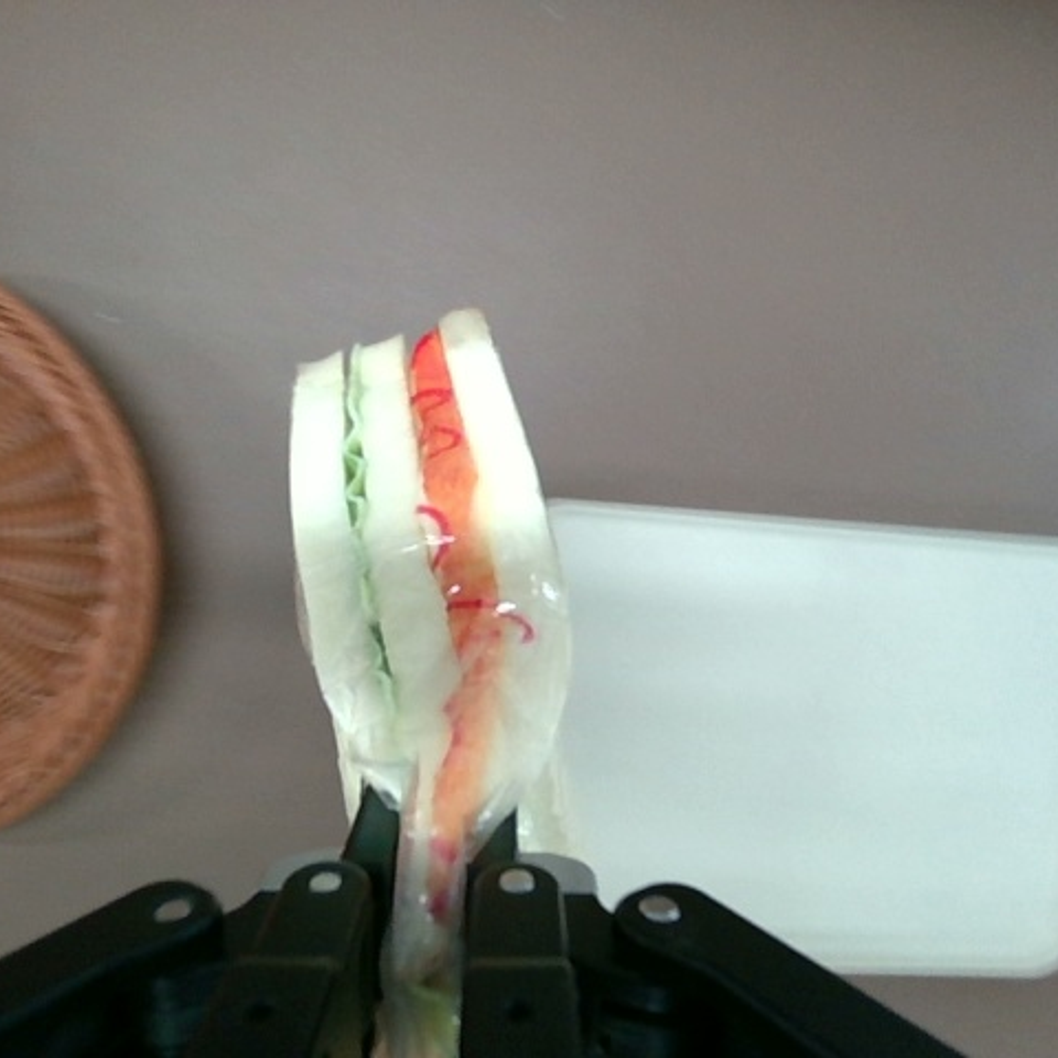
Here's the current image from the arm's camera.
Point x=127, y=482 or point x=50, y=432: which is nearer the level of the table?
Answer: Point x=50, y=432
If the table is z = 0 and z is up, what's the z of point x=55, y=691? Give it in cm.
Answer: Around 2.0 cm
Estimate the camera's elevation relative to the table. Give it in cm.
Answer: Around 45.8 cm
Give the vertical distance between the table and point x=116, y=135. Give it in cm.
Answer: Around 0.0 cm
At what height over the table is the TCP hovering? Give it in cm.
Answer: Around 30.2 cm
